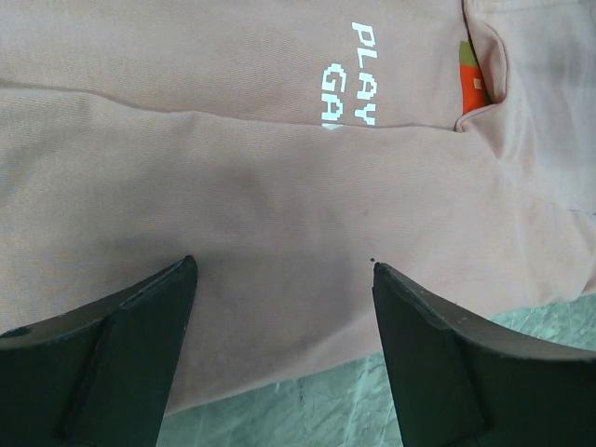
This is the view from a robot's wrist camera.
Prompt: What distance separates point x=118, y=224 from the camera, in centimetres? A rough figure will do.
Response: 14 cm

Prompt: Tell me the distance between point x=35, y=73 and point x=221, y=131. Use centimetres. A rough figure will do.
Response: 7 cm

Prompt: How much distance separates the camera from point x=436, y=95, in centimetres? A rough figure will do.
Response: 22 cm

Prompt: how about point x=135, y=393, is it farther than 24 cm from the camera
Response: no

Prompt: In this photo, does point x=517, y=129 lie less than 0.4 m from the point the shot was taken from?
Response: yes

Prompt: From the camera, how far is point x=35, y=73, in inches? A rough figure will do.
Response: 5 in

